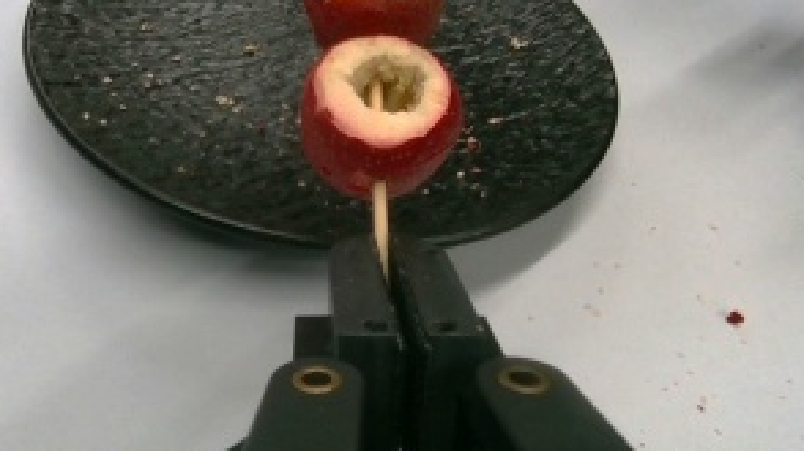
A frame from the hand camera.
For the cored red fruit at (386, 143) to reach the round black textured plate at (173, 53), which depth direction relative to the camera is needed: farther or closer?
Farther.
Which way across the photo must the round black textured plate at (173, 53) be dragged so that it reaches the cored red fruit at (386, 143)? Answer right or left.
Right.
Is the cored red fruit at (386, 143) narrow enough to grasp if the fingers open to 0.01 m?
Nope.
